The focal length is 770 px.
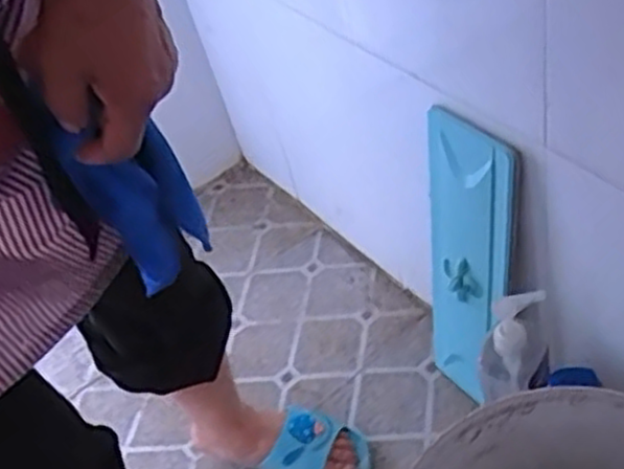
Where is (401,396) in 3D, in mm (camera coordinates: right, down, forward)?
(126, 224, 1061)

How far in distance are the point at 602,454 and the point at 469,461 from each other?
0.134 metres

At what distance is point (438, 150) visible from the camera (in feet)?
2.762

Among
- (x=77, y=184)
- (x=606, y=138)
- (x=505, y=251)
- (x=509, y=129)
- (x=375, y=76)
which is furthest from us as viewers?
(x=375, y=76)

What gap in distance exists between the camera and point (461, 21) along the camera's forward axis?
0.748 metres

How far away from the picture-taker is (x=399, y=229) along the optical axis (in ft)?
3.559

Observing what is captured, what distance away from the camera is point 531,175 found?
2.504 ft

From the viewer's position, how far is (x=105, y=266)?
64.3 centimetres

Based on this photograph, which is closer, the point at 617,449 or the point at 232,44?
the point at 617,449

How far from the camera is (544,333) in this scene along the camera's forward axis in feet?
2.806

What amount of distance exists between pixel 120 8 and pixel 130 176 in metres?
0.140

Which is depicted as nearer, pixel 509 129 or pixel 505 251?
pixel 509 129

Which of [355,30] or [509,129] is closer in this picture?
[509,129]

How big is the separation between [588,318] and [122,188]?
0.500 metres

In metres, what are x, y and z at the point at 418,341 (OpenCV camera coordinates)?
(0.157, 0.157, 1.118)

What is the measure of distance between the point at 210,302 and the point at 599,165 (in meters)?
0.441

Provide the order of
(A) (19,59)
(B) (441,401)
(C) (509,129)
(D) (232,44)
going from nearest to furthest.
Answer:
(A) (19,59), (C) (509,129), (B) (441,401), (D) (232,44)

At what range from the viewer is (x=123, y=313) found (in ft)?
2.463

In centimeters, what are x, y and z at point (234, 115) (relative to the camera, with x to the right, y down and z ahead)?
(-12.7, -20.7, 140.7)

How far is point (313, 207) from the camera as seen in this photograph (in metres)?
1.339

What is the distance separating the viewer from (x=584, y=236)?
745 millimetres

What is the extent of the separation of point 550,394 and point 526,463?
0.260 feet

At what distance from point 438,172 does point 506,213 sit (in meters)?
0.097
